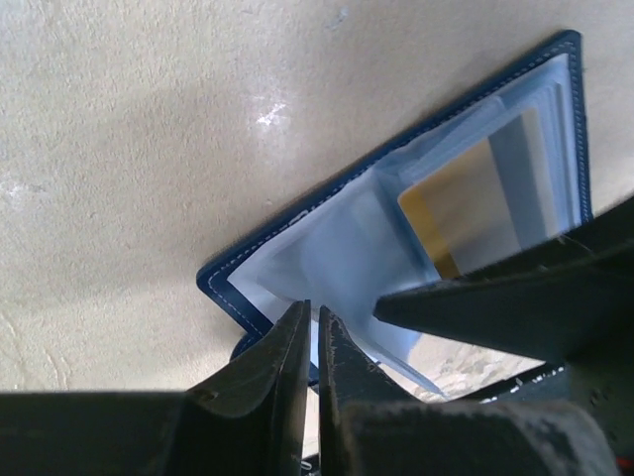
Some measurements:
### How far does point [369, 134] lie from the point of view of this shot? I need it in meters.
Roughly 0.144 meters.

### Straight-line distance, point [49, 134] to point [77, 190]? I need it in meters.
Roughly 0.018 meters.

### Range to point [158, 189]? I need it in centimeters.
Roughly 13.4 centimeters.

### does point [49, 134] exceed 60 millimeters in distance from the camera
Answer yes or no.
Yes.

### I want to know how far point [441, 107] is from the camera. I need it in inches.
Roughly 5.8 inches.

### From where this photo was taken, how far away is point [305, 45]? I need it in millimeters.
Roughly 122 millimeters.

